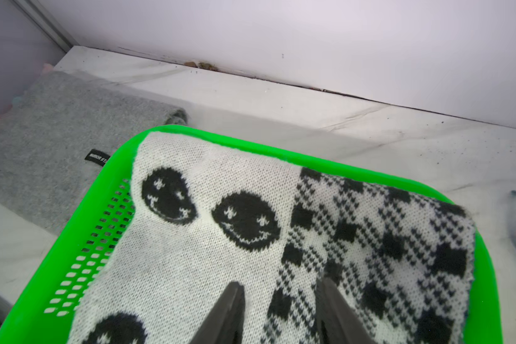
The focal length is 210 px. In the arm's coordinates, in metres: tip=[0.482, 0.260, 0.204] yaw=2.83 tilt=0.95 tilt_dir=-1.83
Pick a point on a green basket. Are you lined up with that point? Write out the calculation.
Green basket: pixel (31, 337)
Going straight down, the gripper lands at: (287, 293)
Gap right in the picture ≈ -0.224 m
Gap up in the picture ≈ -0.033 m
Picture right, in the arm's axes = (cos(yaw), sin(yaw)) = (cos(2.83), sin(2.83)) = (-0.952, 0.307)
Picture up, in the arm's axes = (-sin(yaw), cos(yaw)) = (-0.307, -0.952)
Move = gap right × picture right + gap up × picture up = -0.224 × (-0.952, 0.307) + (-0.033) × (-0.307, -0.952) = (0.223, -0.037) m
Target = tip + move = (0.482, 0.260) + (0.223, -0.037) = (0.705, 0.223) m
Length of the move = √(0.223² + (-0.037)²) = 0.226 m
Lined up (within 0.02 m)? 0.226 ≥ 0.02, so no
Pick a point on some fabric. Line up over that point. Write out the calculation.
Fabric: pixel (239, 216)
Going straight down, the gripper lands at: (287, 293)
Gap right in the picture ≈ -0.043 m
Gap up in the picture ≈ 0.059 m
Picture right, in the arm's axes = (cos(yaw), sin(yaw)) = (cos(2.83), sin(2.83)) = (-0.952, 0.307)
Picture up, in the arm's axes = (-sin(yaw), cos(yaw)) = (-0.307, -0.952)
Move = gap right × picture right + gap up × picture up = -0.043 × (-0.952, 0.307) + 0.059 × (-0.307, -0.952) = (0.023, -0.069) m
Target = tip + move = (0.482, 0.260) + (0.023, -0.069) = (0.505, 0.191) m
Length of the move = √(0.023² + (-0.069)²) = 0.073 m
Lined up to begin with (within 0.02 m)? 0.073 ≥ 0.02, so no
